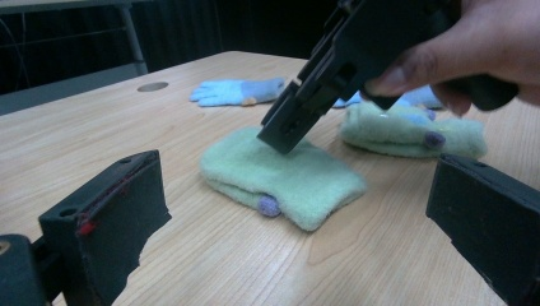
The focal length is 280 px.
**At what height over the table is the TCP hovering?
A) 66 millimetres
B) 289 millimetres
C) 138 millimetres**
A

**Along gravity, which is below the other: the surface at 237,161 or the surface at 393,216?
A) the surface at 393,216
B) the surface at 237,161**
A

